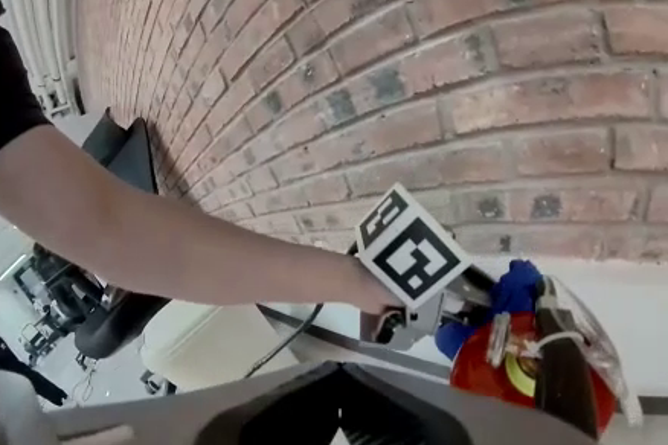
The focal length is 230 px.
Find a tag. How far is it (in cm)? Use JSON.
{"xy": [403, 243], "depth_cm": 17.3}
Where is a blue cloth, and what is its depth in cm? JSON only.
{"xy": [514, 288], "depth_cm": 20.7}
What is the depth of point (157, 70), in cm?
48.6
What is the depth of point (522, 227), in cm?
26.3
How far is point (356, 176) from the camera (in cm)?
37.1
